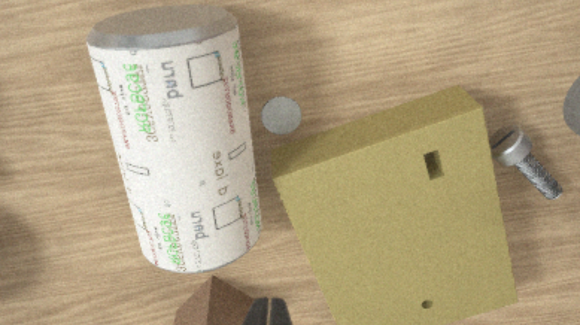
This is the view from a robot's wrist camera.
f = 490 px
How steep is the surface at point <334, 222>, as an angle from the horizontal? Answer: about 0 degrees
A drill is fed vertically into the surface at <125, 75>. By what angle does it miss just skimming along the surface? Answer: about 68 degrees
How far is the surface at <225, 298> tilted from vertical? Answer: about 0 degrees
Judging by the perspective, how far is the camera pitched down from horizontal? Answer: about 61 degrees
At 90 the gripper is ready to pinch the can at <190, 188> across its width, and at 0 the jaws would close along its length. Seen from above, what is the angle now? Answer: about 87 degrees
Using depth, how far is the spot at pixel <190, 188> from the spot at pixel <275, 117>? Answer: about 8 centimeters
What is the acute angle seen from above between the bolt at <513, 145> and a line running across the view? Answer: about 43 degrees
